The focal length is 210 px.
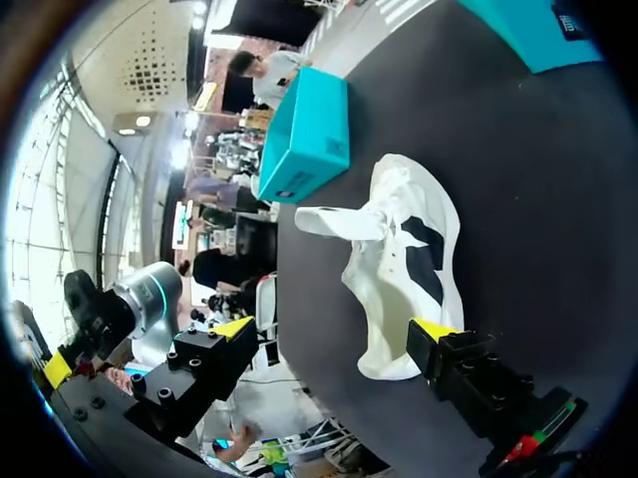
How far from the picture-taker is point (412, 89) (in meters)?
0.275

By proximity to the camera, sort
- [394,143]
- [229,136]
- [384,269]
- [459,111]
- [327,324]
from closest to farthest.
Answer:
[384,269] < [459,111] < [394,143] < [327,324] < [229,136]

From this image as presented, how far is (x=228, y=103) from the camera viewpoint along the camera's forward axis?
4.273m

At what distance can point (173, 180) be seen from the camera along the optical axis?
14.872 ft

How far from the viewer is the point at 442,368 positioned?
0.066 metres

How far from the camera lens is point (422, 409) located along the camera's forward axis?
0.224 metres

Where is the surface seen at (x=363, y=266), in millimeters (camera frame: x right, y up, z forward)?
(34, -24, 231)

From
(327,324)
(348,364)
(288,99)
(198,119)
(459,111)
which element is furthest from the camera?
(198,119)

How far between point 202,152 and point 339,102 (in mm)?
6038

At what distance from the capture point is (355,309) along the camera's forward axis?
0.400 meters

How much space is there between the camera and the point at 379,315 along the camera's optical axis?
0.231 metres

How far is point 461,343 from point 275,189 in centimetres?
60.4

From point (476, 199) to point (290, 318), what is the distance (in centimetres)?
72.1

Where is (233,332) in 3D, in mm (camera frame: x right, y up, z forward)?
(-49, -43, 89)

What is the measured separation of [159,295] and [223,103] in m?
6.226

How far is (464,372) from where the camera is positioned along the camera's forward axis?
0.053m

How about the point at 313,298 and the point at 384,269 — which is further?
the point at 313,298

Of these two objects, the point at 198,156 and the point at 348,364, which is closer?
the point at 348,364

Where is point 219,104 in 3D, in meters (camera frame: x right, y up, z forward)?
(-3.230, 4.028, 4.347)

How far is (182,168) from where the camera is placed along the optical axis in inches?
179.57

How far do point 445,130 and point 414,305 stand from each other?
237mm

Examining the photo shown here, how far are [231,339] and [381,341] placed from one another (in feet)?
0.593

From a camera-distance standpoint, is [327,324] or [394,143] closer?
[394,143]
